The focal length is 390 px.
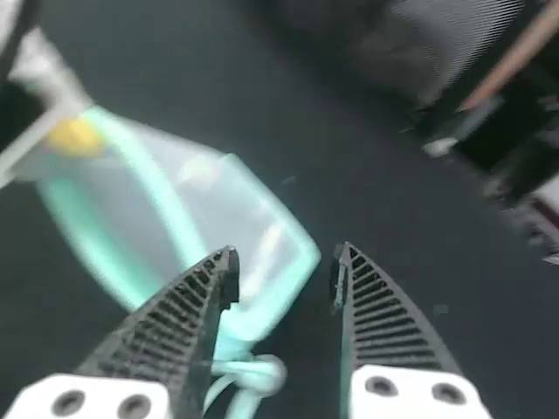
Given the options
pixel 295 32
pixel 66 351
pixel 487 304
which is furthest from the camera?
pixel 295 32

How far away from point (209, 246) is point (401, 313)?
23.8cm

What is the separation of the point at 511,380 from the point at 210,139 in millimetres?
336

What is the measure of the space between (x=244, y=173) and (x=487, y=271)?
0.833 ft

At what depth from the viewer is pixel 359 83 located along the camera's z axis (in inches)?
19.39

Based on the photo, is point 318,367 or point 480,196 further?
point 480,196

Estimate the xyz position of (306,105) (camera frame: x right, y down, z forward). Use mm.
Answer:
(24, -118, 443)

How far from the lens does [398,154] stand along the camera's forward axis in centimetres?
44.2

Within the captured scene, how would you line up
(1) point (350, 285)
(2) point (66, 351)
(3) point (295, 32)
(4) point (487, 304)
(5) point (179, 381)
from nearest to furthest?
(5) point (179, 381) < (1) point (350, 285) < (2) point (66, 351) < (4) point (487, 304) < (3) point (295, 32)

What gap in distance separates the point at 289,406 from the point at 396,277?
0.146 meters

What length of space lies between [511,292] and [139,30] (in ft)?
1.541

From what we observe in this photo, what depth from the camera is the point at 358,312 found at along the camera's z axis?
98mm

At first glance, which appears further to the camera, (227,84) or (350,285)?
(227,84)

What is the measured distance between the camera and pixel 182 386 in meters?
0.079

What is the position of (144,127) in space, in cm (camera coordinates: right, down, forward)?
(-12.9, -7.5, 36.3)

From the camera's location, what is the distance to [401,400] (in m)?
0.074

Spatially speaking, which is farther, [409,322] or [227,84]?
[227,84]

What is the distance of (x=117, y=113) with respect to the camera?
1.190 feet

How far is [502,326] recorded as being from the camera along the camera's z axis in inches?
13.94

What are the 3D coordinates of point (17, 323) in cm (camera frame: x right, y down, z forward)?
(-17.0, 7.3, 25.1)

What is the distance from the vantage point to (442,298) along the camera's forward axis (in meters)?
0.353

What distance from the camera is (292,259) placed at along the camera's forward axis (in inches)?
13.01

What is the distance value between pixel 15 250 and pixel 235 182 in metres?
0.174
